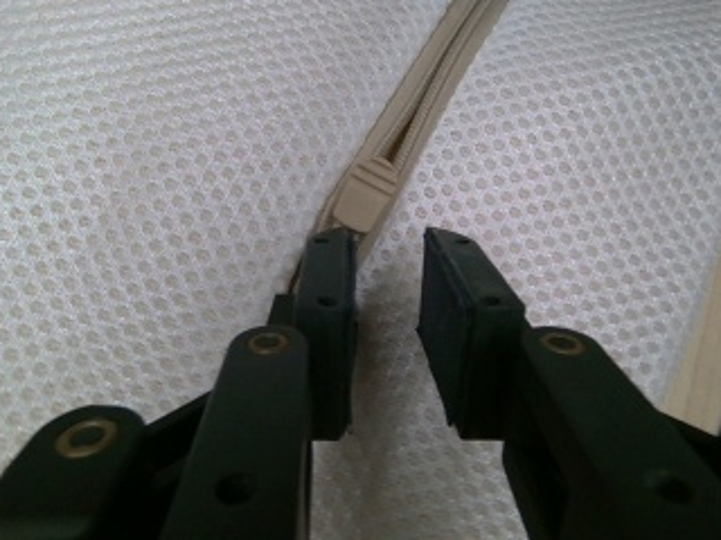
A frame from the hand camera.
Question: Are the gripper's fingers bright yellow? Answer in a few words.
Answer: No, they are black.

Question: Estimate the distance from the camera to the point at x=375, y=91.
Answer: 12.2 centimeters

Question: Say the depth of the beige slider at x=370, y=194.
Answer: 11.5 centimeters

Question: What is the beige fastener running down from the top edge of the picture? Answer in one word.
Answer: Zipper

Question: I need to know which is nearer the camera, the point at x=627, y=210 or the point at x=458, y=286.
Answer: the point at x=458, y=286

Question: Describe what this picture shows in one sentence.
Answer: A black two-fingered gripper is positioned over white mesh fabric, close to the slider of a beige zipper.

